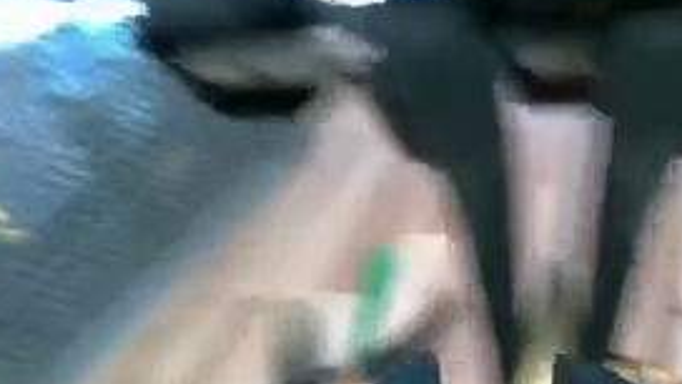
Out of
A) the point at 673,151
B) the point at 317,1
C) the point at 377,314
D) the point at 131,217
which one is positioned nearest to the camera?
the point at 673,151

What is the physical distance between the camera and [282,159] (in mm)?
617

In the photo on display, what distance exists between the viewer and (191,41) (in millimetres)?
177

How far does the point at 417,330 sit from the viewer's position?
1.360ft

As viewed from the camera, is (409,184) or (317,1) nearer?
(317,1)

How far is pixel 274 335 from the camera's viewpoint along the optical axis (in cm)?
45.0

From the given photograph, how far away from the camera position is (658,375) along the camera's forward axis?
336mm

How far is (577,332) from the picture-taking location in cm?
14.9

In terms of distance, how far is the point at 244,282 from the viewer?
0.50 meters

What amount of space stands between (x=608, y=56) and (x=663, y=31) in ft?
0.04

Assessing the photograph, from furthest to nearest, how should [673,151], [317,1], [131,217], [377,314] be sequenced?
1. [131,217]
2. [377,314]
3. [317,1]
4. [673,151]

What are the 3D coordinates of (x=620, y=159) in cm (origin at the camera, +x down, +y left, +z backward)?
(-0.6, -5.2, -14.8)

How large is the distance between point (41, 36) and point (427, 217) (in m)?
0.26

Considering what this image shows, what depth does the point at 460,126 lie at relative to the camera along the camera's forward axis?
0.519 feet

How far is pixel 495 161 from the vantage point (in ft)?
0.52

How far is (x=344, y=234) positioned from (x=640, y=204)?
37.1cm

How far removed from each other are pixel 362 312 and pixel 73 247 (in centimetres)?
17.1

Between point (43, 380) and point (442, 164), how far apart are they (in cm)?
37.5

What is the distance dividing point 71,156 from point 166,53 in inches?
12.49

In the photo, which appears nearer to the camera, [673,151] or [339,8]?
[673,151]

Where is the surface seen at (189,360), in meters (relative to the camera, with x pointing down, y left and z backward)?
(0.094, 0.084, -0.457)

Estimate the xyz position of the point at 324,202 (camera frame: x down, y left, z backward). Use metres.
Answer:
(0.008, 0.010, -0.555)

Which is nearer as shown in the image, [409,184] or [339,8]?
[339,8]
